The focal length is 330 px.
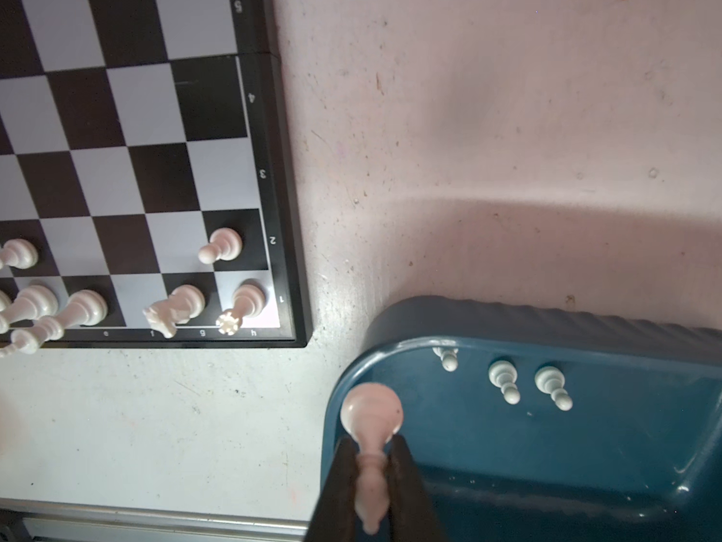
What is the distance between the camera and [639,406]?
0.638 ft

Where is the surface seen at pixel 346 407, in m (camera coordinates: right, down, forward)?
(-0.005, 0.040, 0.103)

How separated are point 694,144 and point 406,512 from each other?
0.652ft

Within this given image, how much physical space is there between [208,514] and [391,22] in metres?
0.355

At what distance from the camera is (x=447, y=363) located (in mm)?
175

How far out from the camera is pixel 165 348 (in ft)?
0.671

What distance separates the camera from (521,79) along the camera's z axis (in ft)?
0.491

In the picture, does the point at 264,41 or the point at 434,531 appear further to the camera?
the point at 264,41

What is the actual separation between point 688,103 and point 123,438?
401 millimetres

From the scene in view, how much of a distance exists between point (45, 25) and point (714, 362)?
0.310 metres

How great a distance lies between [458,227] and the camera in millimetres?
175

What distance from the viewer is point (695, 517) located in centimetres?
20.3

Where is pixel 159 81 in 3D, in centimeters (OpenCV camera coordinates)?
(-9.3, -8.3, 15.3)

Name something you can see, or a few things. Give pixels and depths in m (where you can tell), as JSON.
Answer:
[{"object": "board", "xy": [86, 144], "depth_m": 0.166}, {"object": "teal tray", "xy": [575, 340]}]

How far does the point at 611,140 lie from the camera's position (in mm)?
153

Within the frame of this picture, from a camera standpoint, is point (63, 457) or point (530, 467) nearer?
point (530, 467)

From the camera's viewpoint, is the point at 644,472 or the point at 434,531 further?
the point at 644,472

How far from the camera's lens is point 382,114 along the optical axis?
0.161 meters
